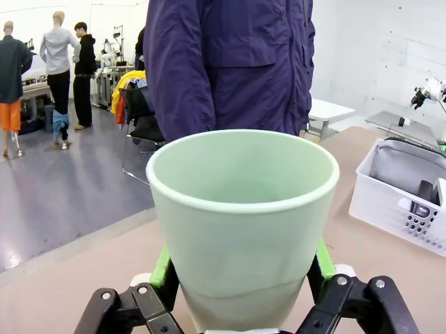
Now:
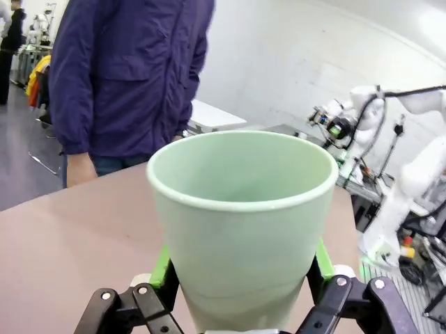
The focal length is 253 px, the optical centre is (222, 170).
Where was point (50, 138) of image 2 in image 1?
[144, 153]
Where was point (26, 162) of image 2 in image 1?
[121, 179]
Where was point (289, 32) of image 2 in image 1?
[367, 14]
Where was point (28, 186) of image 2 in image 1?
[126, 202]
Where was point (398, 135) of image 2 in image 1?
out of view
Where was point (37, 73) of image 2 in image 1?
[120, 90]
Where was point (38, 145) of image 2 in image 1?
[132, 161]
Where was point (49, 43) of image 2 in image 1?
[125, 63]
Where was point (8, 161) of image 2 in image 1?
[101, 179]
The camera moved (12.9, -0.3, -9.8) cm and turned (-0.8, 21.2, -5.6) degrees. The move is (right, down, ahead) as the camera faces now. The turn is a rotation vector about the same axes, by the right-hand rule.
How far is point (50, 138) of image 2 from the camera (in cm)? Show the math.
Same point in image 1: (144, 153)
Lens distortion: too large to triangulate
Estimated depth: about 219.7 cm
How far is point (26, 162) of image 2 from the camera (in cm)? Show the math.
Same point in image 1: (121, 179)
Lens distortion: too large to triangulate
Estimated depth: about 171.5 cm
